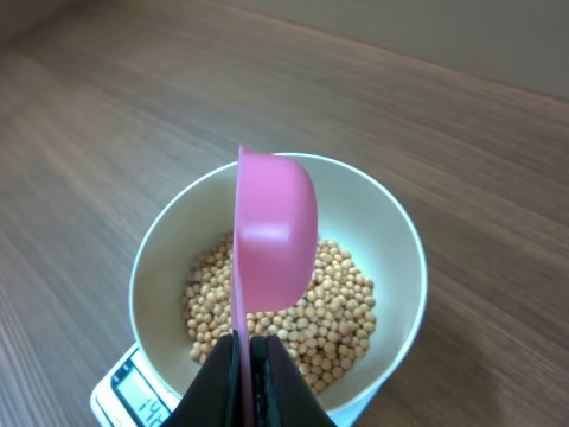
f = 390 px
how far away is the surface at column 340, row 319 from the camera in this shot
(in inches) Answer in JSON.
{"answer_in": 9.8}
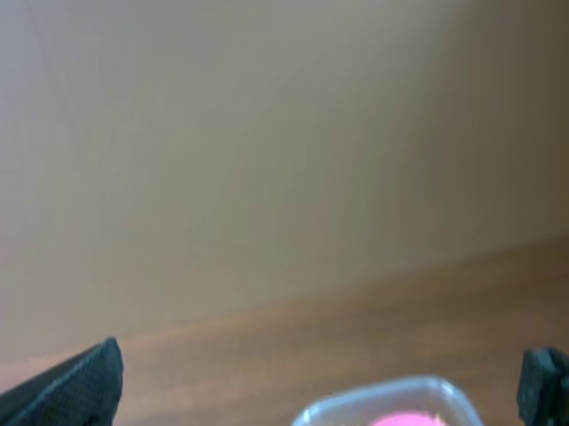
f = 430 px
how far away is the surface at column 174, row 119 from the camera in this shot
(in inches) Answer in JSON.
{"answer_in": 22.6}
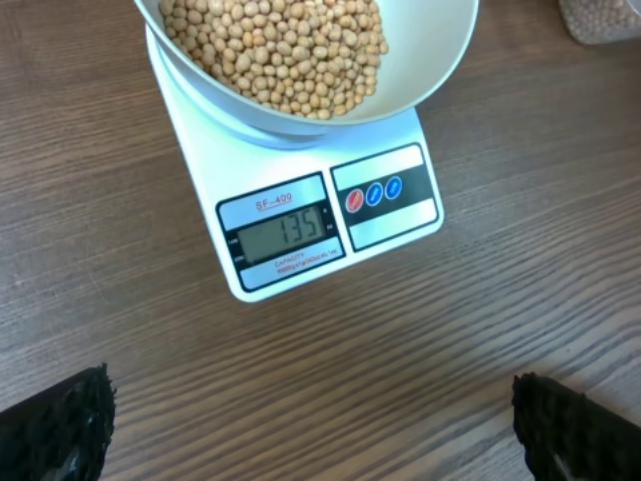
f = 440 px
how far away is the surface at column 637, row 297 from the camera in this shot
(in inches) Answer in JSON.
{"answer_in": 14.2}
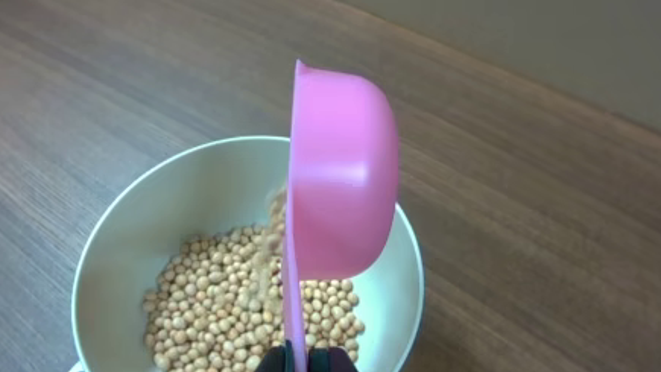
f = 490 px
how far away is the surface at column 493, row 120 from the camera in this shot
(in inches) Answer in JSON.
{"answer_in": 17.1}
